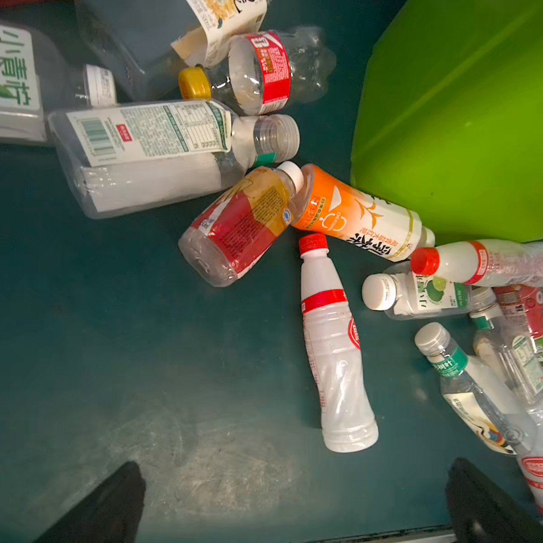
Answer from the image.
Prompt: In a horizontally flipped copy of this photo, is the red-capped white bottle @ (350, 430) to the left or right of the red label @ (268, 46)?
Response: left

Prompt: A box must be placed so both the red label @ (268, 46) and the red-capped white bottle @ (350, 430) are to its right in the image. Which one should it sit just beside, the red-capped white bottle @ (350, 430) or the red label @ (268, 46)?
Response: the red label

